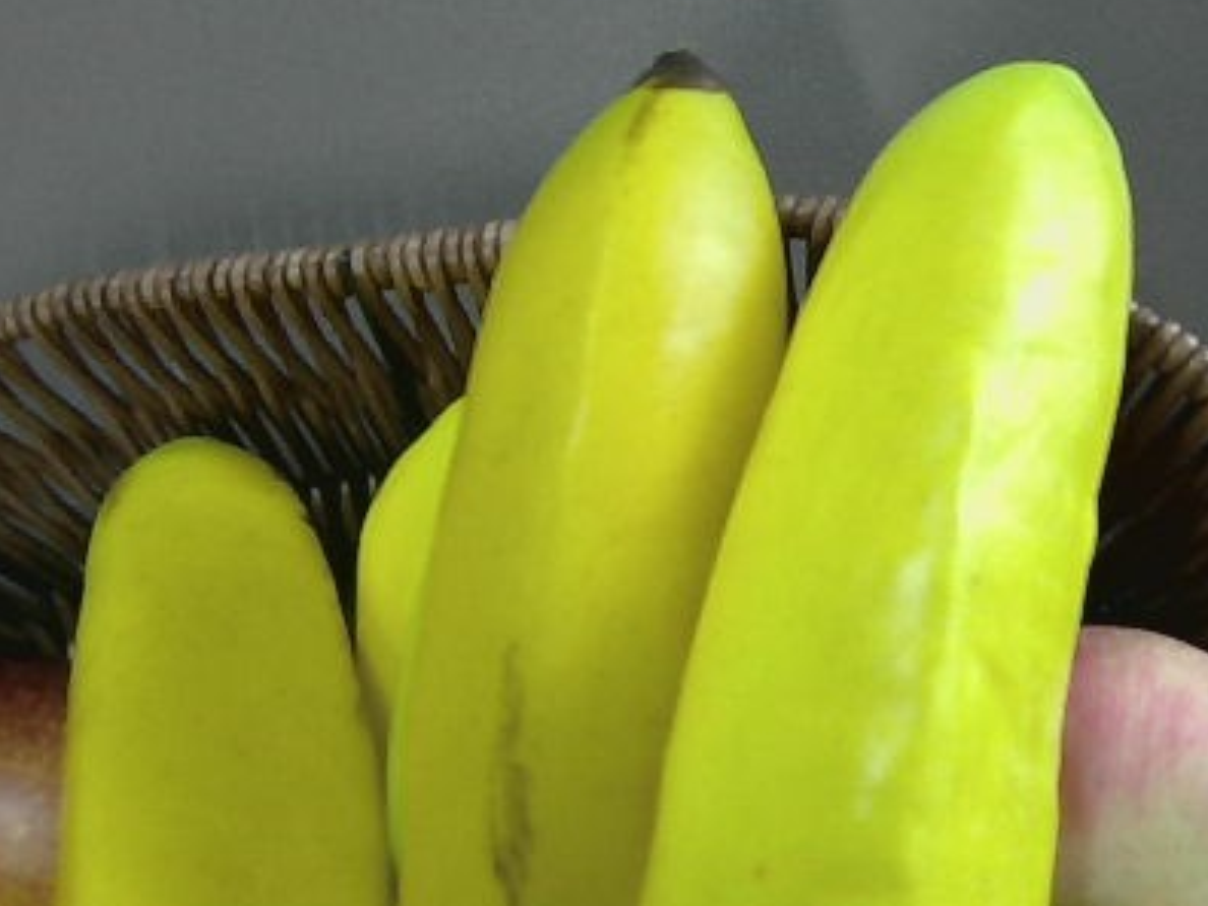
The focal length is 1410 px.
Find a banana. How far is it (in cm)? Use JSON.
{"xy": [858, 797], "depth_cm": 13.2}
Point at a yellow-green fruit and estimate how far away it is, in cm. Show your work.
Pixel: (221, 873)
Opposite edges: (65, 756), (373, 756)
Size in the image = 373 − 65 = 308 px
Actual size ≈ 3.9 cm
Distance from the camera = focal length × actual size / size in the image = 1410 × 3.9 / 308 = 17.9 cm
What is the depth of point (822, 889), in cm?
13.1
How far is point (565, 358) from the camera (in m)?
0.16
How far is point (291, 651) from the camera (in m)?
0.20
